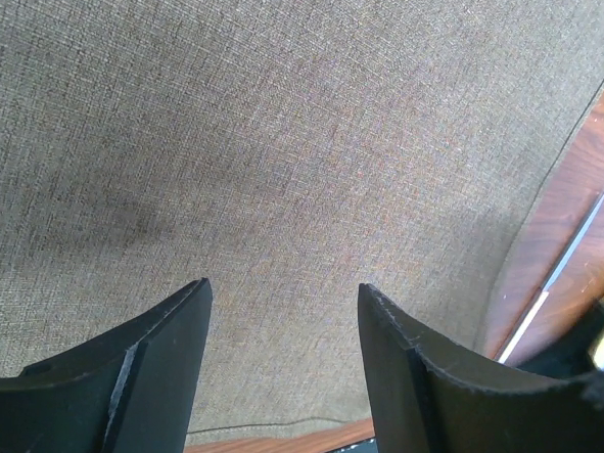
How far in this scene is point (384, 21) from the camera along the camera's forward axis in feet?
0.584

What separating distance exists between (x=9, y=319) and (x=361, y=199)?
0.170 metres

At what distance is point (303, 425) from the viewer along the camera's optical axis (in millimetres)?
306

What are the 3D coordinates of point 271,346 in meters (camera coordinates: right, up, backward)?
(-0.019, -0.073, -0.242)

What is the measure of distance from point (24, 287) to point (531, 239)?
38.2 centimetres

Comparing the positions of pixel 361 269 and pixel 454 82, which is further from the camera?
pixel 361 269

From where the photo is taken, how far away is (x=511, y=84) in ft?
0.801

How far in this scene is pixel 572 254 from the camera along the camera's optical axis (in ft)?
1.424

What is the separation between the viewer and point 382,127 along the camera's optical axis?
0.677ft

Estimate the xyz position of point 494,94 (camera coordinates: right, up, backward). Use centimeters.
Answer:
(11.8, 8.1, -24.1)

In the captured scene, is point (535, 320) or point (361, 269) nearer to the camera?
point (361, 269)

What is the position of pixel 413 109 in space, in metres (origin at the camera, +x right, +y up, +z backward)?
(0.060, 0.062, -0.212)

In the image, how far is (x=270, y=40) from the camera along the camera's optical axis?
0.155 meters

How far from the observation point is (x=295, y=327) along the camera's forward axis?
24.5cm

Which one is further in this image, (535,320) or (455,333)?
(535,320)

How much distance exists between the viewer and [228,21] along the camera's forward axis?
5.67 inches

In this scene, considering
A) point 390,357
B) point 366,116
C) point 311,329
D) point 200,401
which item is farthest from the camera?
point 311,329

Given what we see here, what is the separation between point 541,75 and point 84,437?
301 mm

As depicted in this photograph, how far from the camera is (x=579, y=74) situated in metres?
0.278

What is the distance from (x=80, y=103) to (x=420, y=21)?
152 millimetres

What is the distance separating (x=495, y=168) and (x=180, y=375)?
25.2 centimetres

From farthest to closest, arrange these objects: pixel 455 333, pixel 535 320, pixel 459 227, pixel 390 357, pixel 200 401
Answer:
pixel 535 320 → pixel 455 333 → pixel 459 227 → pixel 200 401 → pixel 390 357
